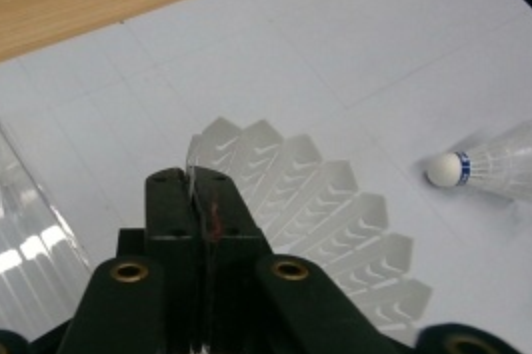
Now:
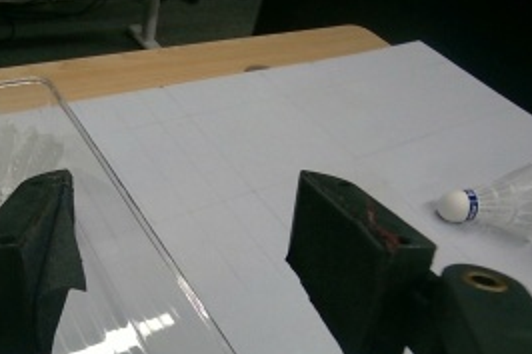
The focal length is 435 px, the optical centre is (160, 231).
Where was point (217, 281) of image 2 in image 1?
hidden
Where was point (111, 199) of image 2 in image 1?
[73, 199]
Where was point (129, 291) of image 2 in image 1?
hidden
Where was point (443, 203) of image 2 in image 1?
[433, 164]
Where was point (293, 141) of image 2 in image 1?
[276, 90]
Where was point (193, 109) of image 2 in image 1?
[160, 53]
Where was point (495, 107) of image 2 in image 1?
[507, 12]
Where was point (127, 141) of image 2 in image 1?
[85, 111]
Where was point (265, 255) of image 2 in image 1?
hidden
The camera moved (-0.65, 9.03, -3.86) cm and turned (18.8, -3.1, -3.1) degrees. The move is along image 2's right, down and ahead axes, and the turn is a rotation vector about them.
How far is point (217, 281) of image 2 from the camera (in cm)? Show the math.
Same point in image 1: hidden, so can't triangulate
Estimated depth ≈ 27.6 cm
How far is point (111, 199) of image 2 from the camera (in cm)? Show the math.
Same point in image 1: (73, 199)
Lens distortion: small
Corrected for the turn = (73, 199) rotated by (-18.8, 3.1, 3.1) degrees = (93, 340)
Shift in y = 340 - 199 = 141 px
Pixels from centre = 340 - 231 = 109 px
Depth = (focal length * move down - pixels from centre * move ahead) / shift = (435 * 9.03 - 109 * (-3.86)) / 141 = (3928.05 - (-420.74)) / 141 = 4348.79 / 141 = 30.8 cm
